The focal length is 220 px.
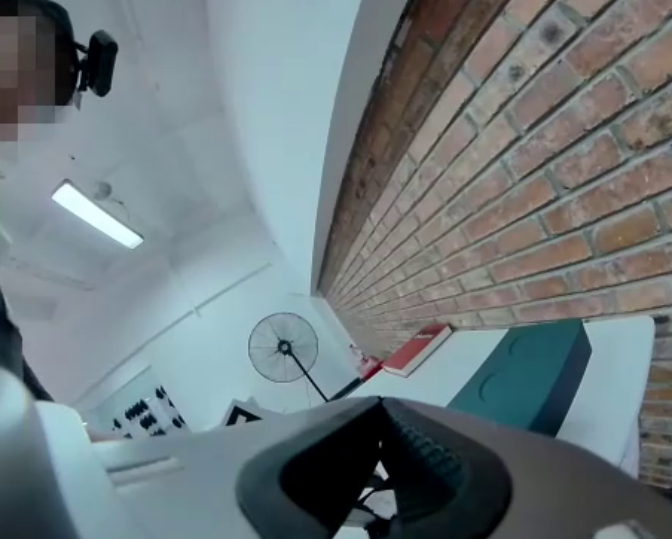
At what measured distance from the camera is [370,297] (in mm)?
1338

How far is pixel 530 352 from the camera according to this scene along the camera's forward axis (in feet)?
0.83

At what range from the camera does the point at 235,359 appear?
112.25 inches

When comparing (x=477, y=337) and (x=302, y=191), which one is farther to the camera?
(x=302, y=191)

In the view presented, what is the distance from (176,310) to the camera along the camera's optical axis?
292.6cm

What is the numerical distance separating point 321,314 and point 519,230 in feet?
9.47

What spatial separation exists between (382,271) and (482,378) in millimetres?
738

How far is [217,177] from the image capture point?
2.58 meters

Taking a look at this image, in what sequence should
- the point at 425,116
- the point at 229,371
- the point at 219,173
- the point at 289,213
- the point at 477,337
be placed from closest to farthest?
the point at 425,116
the point at 477,337
the point at 289,213
the point at 219,173
the point at 229,371

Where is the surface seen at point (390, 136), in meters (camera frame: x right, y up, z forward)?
(0.131, 0.357, 0.542)

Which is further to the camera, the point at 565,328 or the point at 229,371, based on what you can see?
the point at 229,371

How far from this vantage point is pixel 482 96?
0.935 feet

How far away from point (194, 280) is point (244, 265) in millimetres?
769

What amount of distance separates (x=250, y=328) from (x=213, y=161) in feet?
6.82

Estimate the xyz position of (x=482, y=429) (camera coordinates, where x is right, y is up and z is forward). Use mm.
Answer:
(51, -58, 58)

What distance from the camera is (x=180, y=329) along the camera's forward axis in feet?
9.41

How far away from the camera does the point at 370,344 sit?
81.46 inches

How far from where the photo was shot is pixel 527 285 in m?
0.37

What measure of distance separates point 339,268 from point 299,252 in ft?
1.33

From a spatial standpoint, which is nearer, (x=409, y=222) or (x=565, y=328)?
(x=565, y=328)

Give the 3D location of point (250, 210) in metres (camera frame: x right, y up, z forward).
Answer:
(-1.303, 0.888, 3.376)

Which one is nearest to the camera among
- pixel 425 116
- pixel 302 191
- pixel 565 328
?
pixel 565 328

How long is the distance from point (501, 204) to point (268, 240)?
126.61 inches
